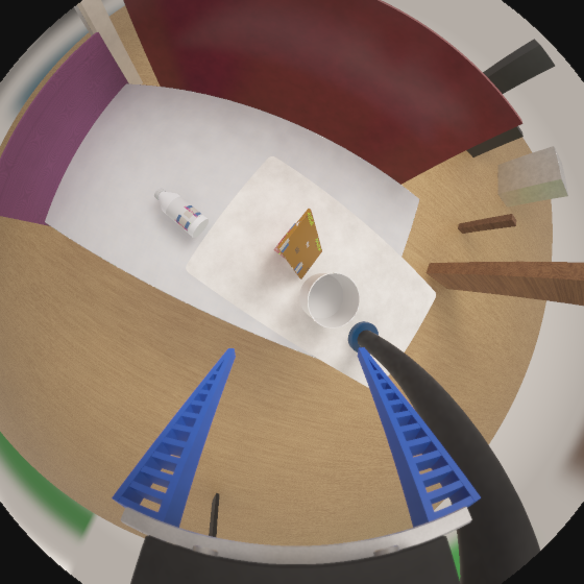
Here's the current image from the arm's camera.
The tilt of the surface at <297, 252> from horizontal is 62°.
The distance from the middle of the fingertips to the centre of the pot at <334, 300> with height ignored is 148mm.
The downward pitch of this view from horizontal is 80°.
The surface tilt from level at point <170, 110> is 0°.
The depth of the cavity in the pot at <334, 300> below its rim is 92mm.
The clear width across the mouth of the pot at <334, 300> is 119mm.
